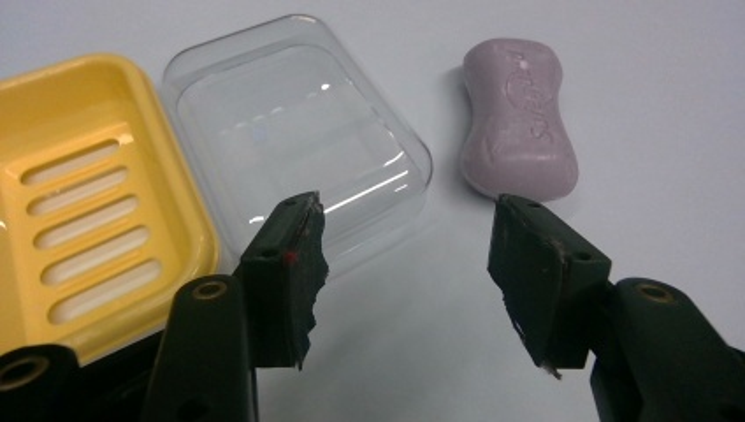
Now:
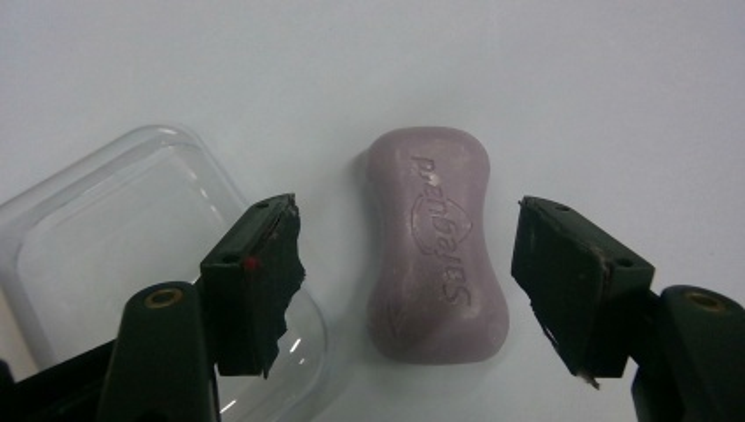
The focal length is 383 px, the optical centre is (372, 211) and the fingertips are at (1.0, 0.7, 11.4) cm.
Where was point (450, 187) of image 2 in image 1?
[536, 71]
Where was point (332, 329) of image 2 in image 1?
[436, 168]
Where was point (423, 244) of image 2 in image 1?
[516, 102]
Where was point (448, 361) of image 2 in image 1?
[531, 191]
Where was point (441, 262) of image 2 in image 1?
[529, 114]
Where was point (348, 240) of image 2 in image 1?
[441, 123]
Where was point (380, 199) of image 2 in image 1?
[477, 80]
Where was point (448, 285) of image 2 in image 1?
[535, 129]
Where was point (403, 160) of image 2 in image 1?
[499, 51]
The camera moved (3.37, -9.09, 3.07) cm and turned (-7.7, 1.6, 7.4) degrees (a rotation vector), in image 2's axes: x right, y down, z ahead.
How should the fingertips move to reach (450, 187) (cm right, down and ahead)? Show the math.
In image 1: (536, 71)
Lens distortion: small
Corrected for the turn = (536, 71) rotated by (7.7, -1.6, -7.4) degrees = (510, -10)
Shift in y = -10 - 187 = -197 px
Pixels from centre = -10 - 211 = -221 px
Depth = (focal length * move down - pixels from centre * move ahead) / shift = (383 * (-9.09) - (-221) * 3.07) / (-197) = (-3481.47 - (-678.47)) / (-197) = -2803 / (-197) = 14.2 cm
Right of the camera = (x - centre x) * depth / focal length = (450 - 372) * 14.2 / 383 = 2.9 cm
Down from the camera = (y - centre y) * depth / focal length = (187 - 211) * 14.2 / 383 = -0.9 cm
Offset = (right, down, depth) - fingertips = (2.9, -0.9, 14.2) - (1.0, 0.7, 11.4) = (1.9, -1.6, 2.8) cm
Between the fingers? no
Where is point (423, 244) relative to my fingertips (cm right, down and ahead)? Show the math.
In image 1: (516, 102)
Lens distortion: small
Corrected for the turn = (516, 102) rotated by (7.7, -1.6, -7.4) degrees = (492, 27)
Shift in y = 27 - 244 = -217 px
Pixels from centre = 27 - 211 = -184 px
Depth = (focal length * move down - pixels from centre * move ahead) / shift = (383 * (-9.09) - (-184) * 3.07) / (-217) = (-3481.47 - (-564.88)) / (-217) = -2916.59 / (-217) = 13.4 cm
Right of the camera = (x - centre x) * depth / focal length = (423 - 372) * 13.4 / 383 = 1.8 cm
Down from the camera = (y - centre y) * depth / focal length = (244 - 211) * 13.4 / 383 = 1.2 cm
Offset = (right, down, depth) - fingertips = (1.8, 1.2, 13.4) - (1.0, 0.7, 11.4) = (0.8, 0.5, 2.0) cm
Between the fingers? no
